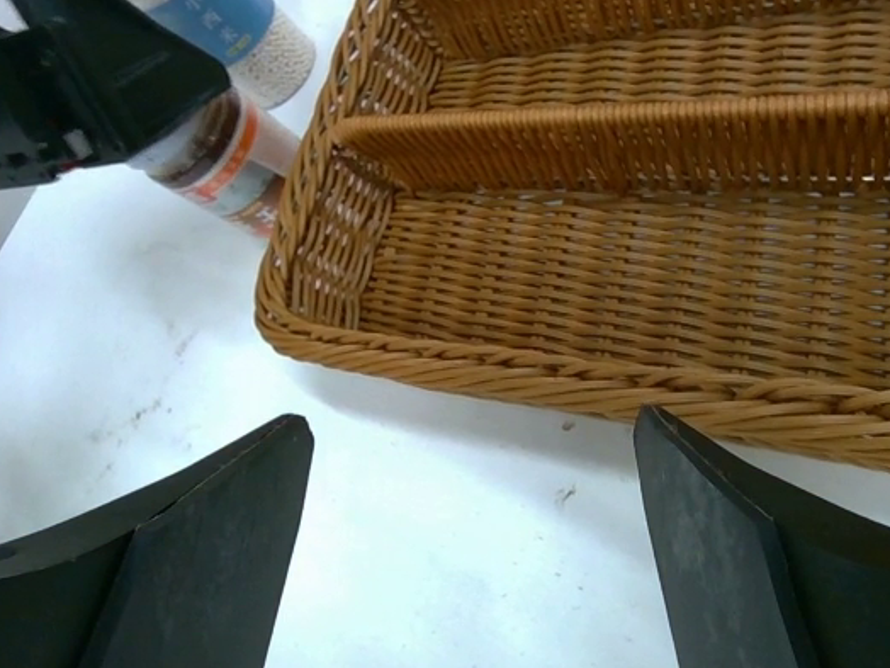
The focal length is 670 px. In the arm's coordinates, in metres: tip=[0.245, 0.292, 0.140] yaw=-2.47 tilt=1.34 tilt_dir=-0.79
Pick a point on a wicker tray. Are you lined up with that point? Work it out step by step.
Wicker tray: at (726, 196)
Going straight down, the gripper lands at: (629, 512)
Error right in the image ≈ 0.055 m
Error up in the image ≈ 0.114 m
Image right, in the arm's axes = (cos(yaw), sin(yaw)) = (cos(-2.47), sin(-2.47)) = (-0.783, -0.622)
Image up, in the arm's axes = (-sin(yaw), cos(yaw)) = (0.622, -0.783)
Move = error right * image right + error up * image up = 0.055 * (-0.783, -0.622) + 0.114 * (0.622, -0.783) = (0.028, -0.123) m
Goal = tip + move = (0.245, 0.292) + (0.028, -0.123) = (0.273, 0.169) m
Length of the move = sqrt(0.028^2 + (-0.123)^2) = 0.126 m
Lined up (within 0.02 m)? 0.126 >= 0.02, so no
